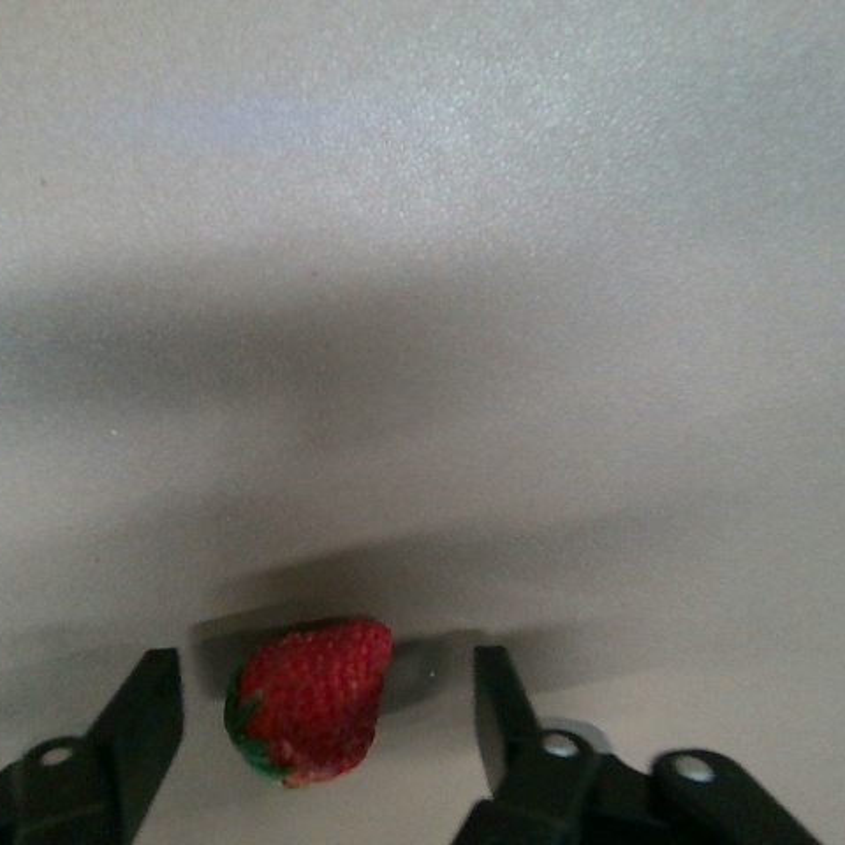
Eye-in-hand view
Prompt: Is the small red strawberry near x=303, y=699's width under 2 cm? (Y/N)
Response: N

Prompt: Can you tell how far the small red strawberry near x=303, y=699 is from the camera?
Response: I'd estimate 13.7 cm.

